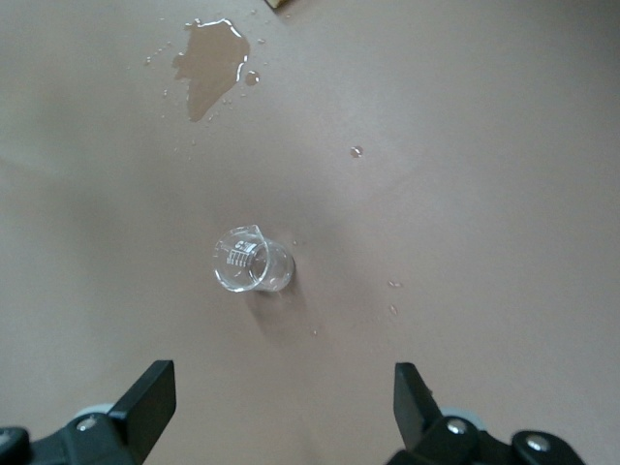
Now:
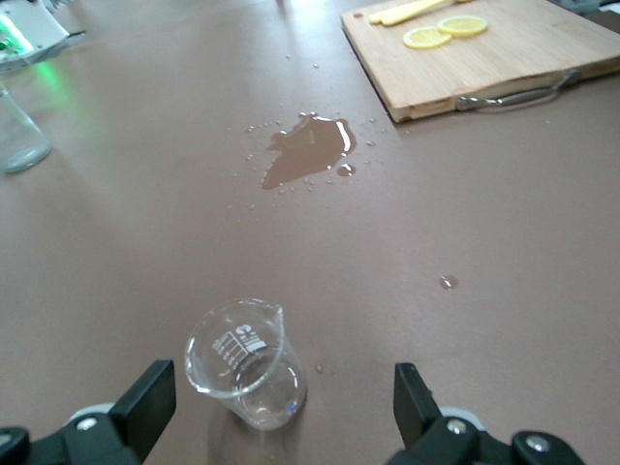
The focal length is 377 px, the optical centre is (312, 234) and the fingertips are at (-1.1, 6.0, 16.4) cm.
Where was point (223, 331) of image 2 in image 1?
[228, 253]
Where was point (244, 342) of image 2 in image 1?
[243, 249]
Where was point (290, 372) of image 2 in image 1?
[278, 251]
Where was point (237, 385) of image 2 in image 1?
[253, 277]
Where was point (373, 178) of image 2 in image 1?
[276, 78]
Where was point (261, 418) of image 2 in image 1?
[274, 285]
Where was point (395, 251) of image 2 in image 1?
[314, 139]
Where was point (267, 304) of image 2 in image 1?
[246, 227]
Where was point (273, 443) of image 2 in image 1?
[287, 294]
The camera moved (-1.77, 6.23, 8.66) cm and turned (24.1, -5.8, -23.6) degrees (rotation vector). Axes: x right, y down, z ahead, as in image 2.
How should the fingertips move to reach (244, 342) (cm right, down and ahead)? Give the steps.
Same point in image 1: (243, 249)
Lens distortion: small
Without the rotation = (243, 249) rotated by (-24.1, 5.8, 23.6) degrees = (242, 389)
Parallax in y = 389 - 342 = 47 px
Pixels from centre = 389 - 234 = 155 px
Depth = (focal length × move down - pixels from centre × move ahead) / parallax = (377 × 6.23 - 155 × 8.66) / 47 = (2348.71 - 1342.3) / 47 = 1006.41 / 47 = 21.4 cm
Right of the camera = (x - centre x) × depth / focal length = (244 - 312) × 21.4 / 377 = -3.9 cm
Down from the camera = (y - centre y) × depth / focal length = (342 - 234) × 21.4 / 377 = 6.1 cm
Offset = (right, down, depth) - fingertips = (-3.9, 6.1, 21.4) - (-1.1, 6.0, 16.4) = (-2.8, 0.1, 5.0) cm
Between the fingers? no
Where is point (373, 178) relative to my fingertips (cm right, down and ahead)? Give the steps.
Same point in image 1: (276, 78)
Lens distortion: small
Without the rotation = (276, 78) rotated by (-24.1, 5.8, 23.6) degrees = (344, 247)
Parallax in y = 247 - 178 = 69 px
Pixels from centre = 247 - 234 = 13 px
Depth = (focal length × move down - pixels from centre × move ahead) / parallax = (377 × 6.23 - 13 × 8.66) / 69 = (2348.71 - 112.58) / 69 = 2236.13 / 69 = 32.4 cm
Right of the camera = (x - centre x) × depth / focal length = (373 - 312) × 32.4 / 377 = 5.2 cm
Down from the camera = (y - centre y) × depth / focal length = (178 - 234) × 32.4 / 377 = -4.8 cm
Offset = (right, down, depth) - fingertips = (5.2, -4.8, 32.4) - (-1.1, 6.0, 16.4) = (6.3, -10.8, 16.0) cm
Between the fingers? no
